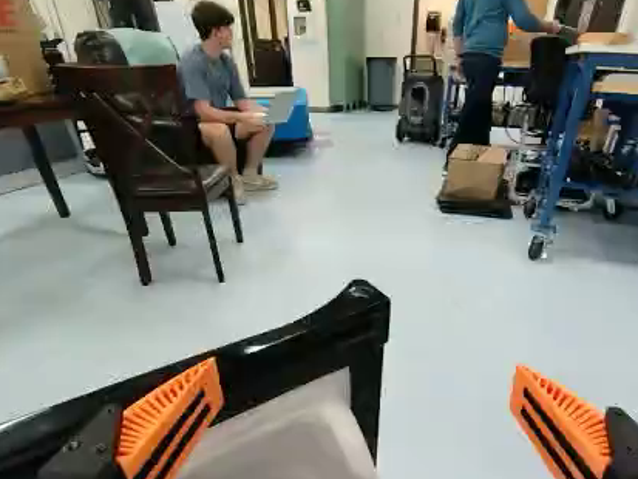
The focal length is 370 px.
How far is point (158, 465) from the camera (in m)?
0.127
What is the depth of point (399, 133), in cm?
466.2
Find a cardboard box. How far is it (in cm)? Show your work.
Position in the image: (476, 166)
Endpoints: (448, 166), (501, 176)
Apparent size = √((501 − 448)² + (176 − 166)²) = 54 px
Actual size ≈ 38.3 cm
Distance from the camera = focal length × actual size / apparent size = 370 × 38.3 / 54 = 262.4 cm
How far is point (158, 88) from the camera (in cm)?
131.9
